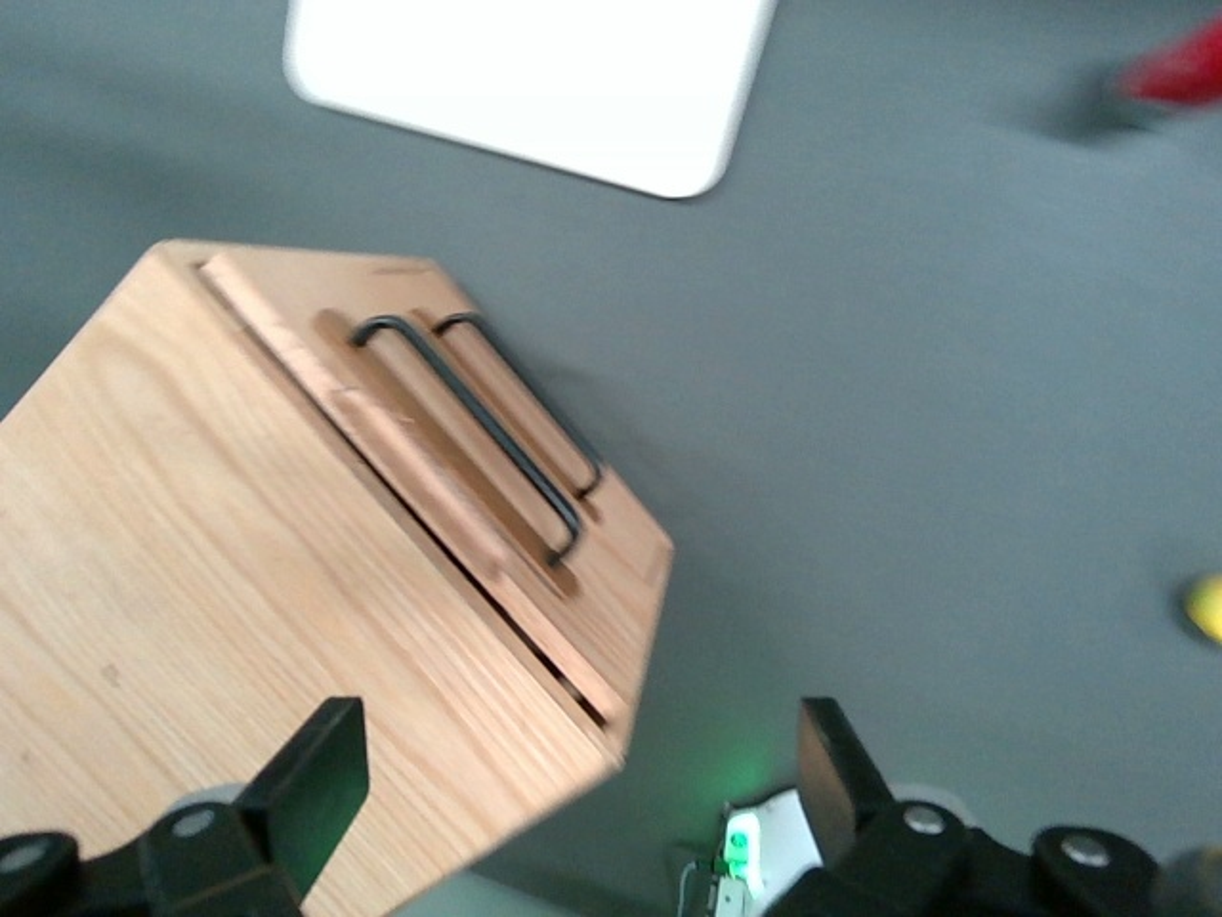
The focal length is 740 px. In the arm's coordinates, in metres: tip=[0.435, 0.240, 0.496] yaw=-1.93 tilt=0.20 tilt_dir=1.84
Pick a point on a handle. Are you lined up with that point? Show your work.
Handle: at (371, 325)
Going straight down, the gripper lands at: (705, 378)
Error right in the image ≈ -0.172 m
Error up in the image ≈ 0.066 m
Image right, in the arm's axes = (cos(yaw), sin(yaw)) = (cos(-1.93), sin(-1.93)) = (-0.352, -0.936)
Image up, in the arm's axes = (-sin(yaw), cos(yaw)) = (0.936, -0.352)
Move = error right × image right + error up × image up = -0.172 × (-0.352, -0.936) + 0.066 × (0.936, -0.352) = (0.122, 0.138) m
Target = tip + move = (0.435, 0.240) + (0.122, 0.138) = (0.557, 0.378) m
Length of the move = √(0.122² + 0.138²) = 0.184 m
Lined up (within 0.02 m)? 0.184 ≥ 0.02, so no
